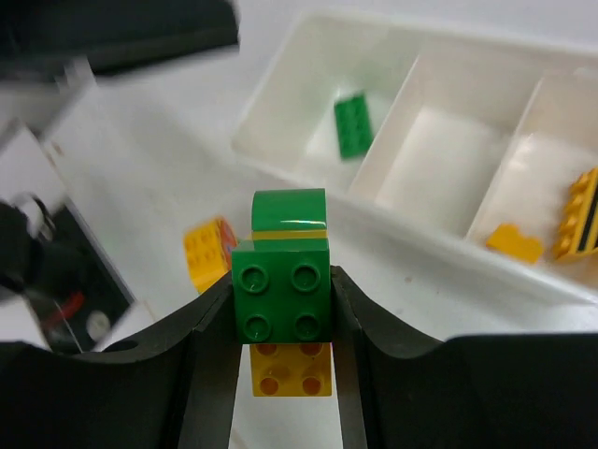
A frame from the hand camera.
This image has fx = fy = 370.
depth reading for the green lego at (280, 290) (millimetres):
121
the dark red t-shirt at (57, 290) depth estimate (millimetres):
no dark red t-shirt in this image
